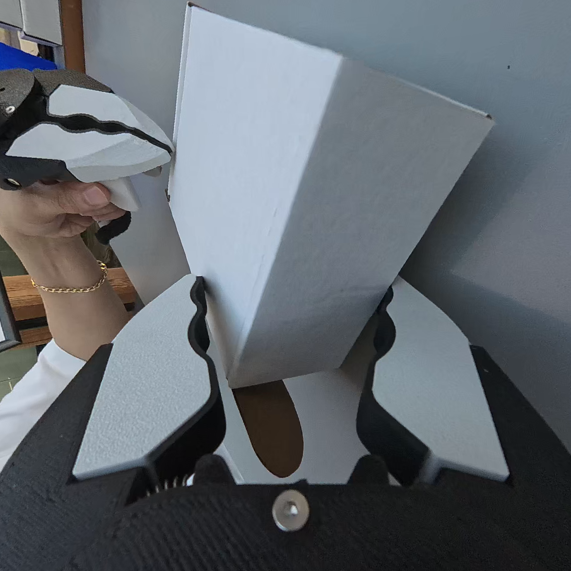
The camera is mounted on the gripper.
the point at (174, 462) camera distance: 0.065 meters.
camera depth of the point at (332, 130): 0.072 meters.
depth reading for the point at (522, 105): 0.103 meters.
spatial distance the point at (332, 130) to the point at (522, 105): 0.078 meters.
depth of the point at (75, 261): 0.314 meters.
